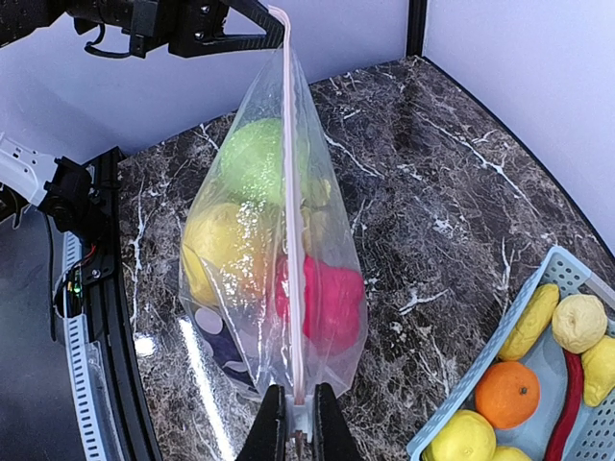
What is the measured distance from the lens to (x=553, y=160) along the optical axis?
448mm

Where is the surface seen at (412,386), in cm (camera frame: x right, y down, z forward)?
(13.0, 17.7, 33.1)

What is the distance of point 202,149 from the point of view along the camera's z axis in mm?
567

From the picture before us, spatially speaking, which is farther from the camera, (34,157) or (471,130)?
(471,130)

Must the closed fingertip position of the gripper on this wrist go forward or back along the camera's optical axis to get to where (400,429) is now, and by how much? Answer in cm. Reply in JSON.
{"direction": "forward", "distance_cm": 21.4}

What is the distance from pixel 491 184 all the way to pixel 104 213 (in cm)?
63.3

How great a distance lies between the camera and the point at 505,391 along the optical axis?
9.94 inches

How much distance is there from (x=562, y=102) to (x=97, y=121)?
843 millimetres

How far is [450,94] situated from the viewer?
1.869 feet

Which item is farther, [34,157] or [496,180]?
[496,180]

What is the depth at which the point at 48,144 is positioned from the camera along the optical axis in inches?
20.77

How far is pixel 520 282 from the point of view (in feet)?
1.213

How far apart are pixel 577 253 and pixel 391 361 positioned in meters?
0.335

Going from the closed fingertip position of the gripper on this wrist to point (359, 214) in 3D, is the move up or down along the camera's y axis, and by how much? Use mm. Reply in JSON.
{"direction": "up", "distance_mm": 75}

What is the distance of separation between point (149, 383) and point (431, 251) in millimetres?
410

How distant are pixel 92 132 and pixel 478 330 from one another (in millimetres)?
747

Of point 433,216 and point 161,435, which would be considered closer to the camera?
point 161,435

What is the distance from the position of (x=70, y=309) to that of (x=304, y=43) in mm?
651

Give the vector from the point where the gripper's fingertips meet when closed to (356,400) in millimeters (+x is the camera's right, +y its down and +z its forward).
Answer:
(64, 138, 240)

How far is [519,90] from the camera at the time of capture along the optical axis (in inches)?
18.16

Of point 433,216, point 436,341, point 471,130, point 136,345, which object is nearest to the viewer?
point 436,341

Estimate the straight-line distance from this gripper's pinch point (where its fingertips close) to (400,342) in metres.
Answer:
0.302

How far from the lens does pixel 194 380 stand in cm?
36.3

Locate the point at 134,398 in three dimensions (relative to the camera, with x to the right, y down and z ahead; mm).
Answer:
(-214, 217, 354)

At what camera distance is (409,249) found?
1.374ft

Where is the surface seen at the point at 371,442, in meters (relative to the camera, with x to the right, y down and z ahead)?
(0.080, 0.233, 0.306)

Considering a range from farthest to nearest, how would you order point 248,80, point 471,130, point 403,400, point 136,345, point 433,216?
point 248,80 > point 471,130 > point 433,216 > point 136,345 > point 403,400
